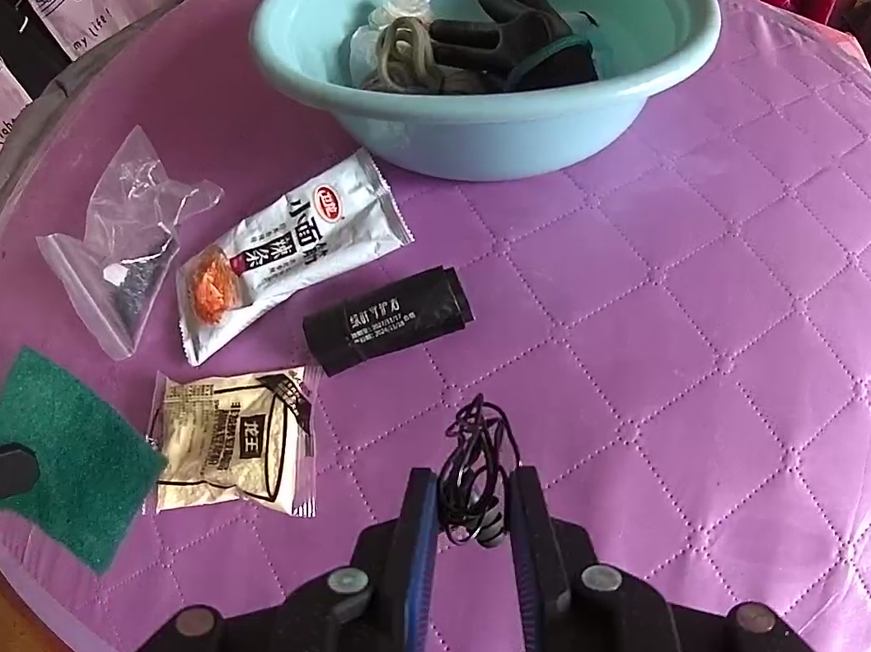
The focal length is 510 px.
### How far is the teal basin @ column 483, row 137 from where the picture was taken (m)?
It's about 0.224 metres away.

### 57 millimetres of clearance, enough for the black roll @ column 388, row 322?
Yes

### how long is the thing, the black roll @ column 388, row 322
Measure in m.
I'd put the black roll @ column 388, row 322 at 0.080 metres.

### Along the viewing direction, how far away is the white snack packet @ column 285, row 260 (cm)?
Looks like 25.3 centimetres.

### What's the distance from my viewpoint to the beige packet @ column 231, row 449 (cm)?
Close to 22.1 centimetres.

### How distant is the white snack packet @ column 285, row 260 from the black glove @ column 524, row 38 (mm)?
Straight line: 182 millimetres.

